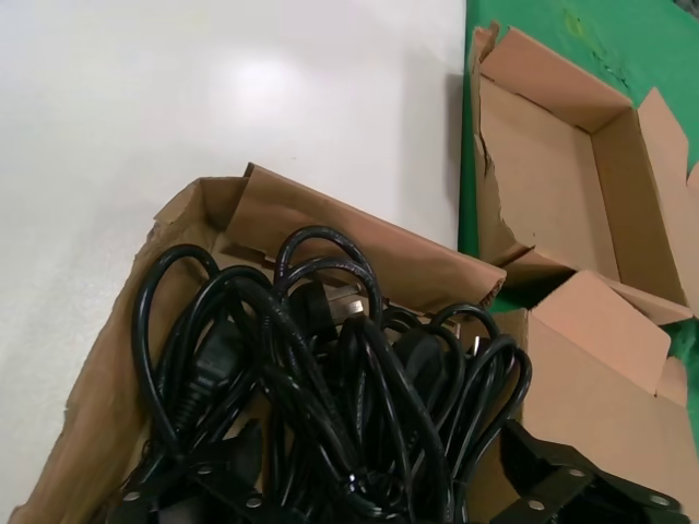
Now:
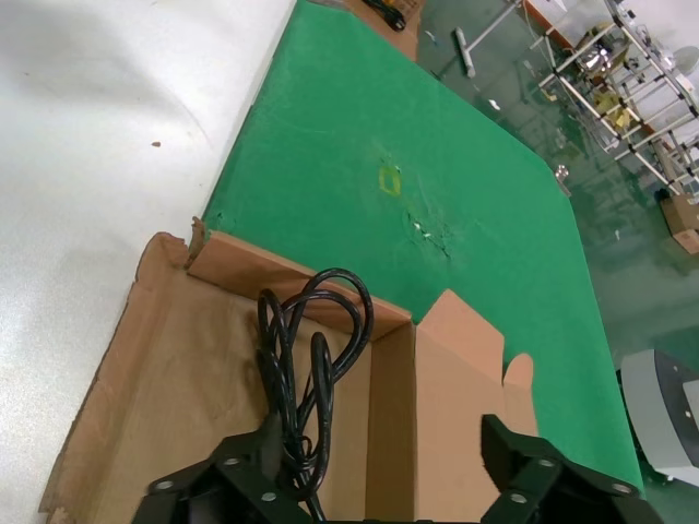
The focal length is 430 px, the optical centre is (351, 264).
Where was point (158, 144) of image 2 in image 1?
out of view
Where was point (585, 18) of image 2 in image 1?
out of view
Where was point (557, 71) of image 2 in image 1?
out of view
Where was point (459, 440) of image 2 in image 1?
[673, 196]
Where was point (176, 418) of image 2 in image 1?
[495, 154]
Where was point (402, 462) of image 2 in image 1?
[643, 193]
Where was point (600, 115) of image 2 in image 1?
out of view
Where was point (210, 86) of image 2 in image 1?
out of view
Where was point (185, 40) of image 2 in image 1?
out of view
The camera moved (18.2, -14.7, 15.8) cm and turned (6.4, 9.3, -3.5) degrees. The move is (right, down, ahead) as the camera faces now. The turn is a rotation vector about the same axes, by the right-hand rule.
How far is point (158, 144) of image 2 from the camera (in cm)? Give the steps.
Same point in image 1: out of view, so can't triangulate
Estimated depth ≈ 35.8 cm
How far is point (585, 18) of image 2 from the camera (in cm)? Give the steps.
Same point in image 1: out of view, so can't triangulate
Estimated depth ≈ 413.0 cm
